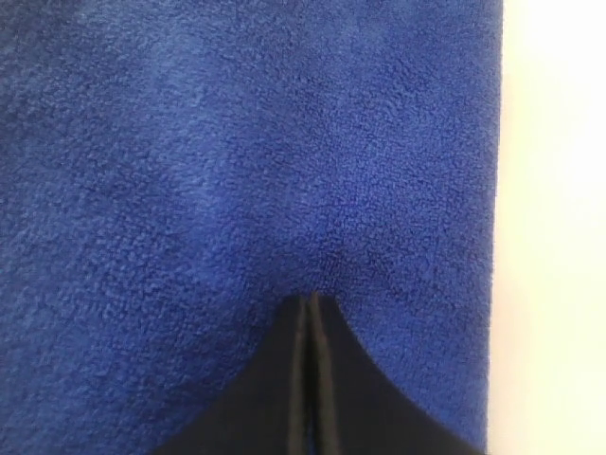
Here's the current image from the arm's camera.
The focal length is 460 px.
How much distance separates the camera from point (65,352) in cm?
Answer:
~9.6 centimeters
Tell me the distance from the camera to point (71,307). Report lengths in cm.
Answer:
~9.7 centimeters
What is the true 3D distance from point (327,299) to point (65,352) in cm?
Answer:
~5.7 centimeters
camera to point (123,201) distance pls
Report lengths in cm.
Answer:
~10.4 centimeters
